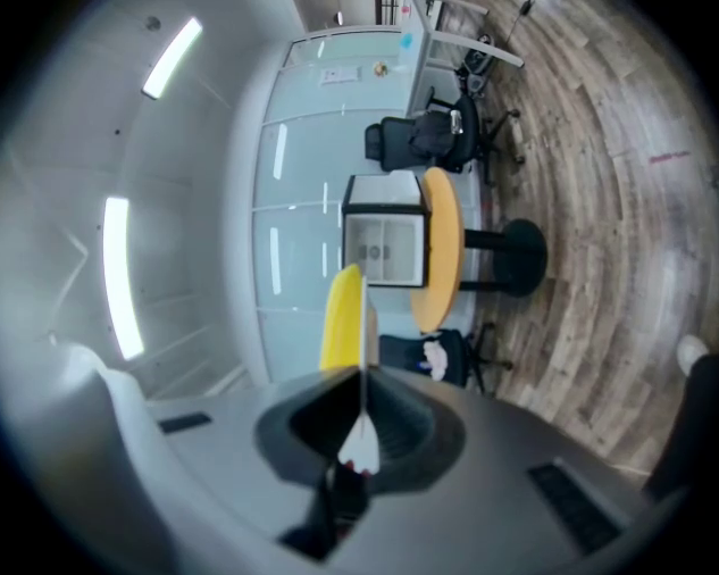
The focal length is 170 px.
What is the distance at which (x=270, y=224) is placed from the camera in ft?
5.151

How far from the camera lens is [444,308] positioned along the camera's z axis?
0.642 meters

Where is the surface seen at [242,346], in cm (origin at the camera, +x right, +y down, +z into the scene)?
(-146.6, 73.6, 185.6)

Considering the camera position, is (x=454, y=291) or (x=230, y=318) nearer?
(x=454, y=291)

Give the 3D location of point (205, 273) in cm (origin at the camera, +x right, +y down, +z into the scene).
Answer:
(-197.9, -17.4, 176.3)

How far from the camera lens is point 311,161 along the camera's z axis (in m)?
1.414

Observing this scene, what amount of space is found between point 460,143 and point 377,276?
1108 millimetres

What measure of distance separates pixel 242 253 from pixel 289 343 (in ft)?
3.659

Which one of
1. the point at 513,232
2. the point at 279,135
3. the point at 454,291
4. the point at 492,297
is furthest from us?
the point at 279,135

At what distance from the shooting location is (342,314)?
0.462 ft

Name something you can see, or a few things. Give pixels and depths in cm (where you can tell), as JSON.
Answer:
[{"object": "corn", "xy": [340, 323], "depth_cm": 14.0}, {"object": "plate", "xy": [364, 339]}]

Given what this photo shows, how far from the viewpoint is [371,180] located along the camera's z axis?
3.121 ft

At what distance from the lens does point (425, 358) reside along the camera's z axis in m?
1.376

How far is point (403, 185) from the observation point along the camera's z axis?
0.845 meters

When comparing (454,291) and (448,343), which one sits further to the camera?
(448,343)

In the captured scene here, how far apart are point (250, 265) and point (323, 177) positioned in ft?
3.845

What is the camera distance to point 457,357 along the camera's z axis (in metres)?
1.072

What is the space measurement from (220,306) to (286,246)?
1224 millimetres
